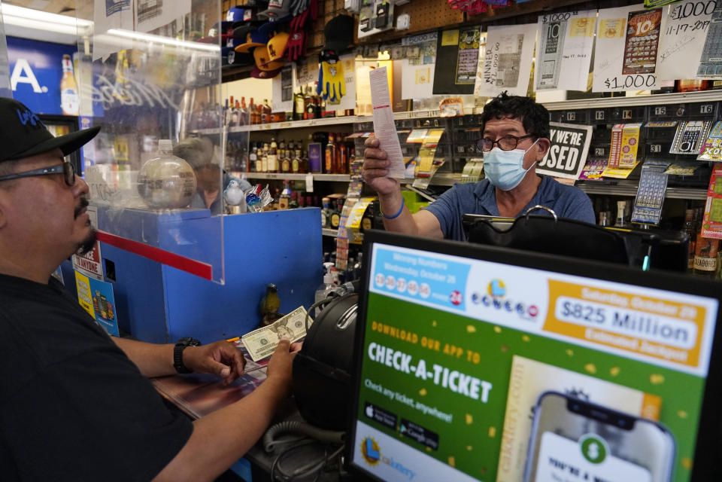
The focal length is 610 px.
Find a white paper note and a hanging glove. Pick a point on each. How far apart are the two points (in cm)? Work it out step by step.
White paper note: pixel (386, 122), depth ≈ 111.3 cm
Hanging glove: pixel (332, 76), depth ≈ 239.4 cm
Gap in the image plane ≈ 46.0 cm
Depth gap = 239.4 - 111.3 = 128.1 cm
Distance = √(gap in the image plane² + depth gap²) = √(46.0² + 128.1²) = 136.1 cm
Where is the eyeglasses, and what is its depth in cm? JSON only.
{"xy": [501, 142], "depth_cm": 153.0}
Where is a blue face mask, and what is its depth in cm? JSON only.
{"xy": [505, 167], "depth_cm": 151.9}
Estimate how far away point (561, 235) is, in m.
0.778
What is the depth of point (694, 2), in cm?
147.3
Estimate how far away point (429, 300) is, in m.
0.746
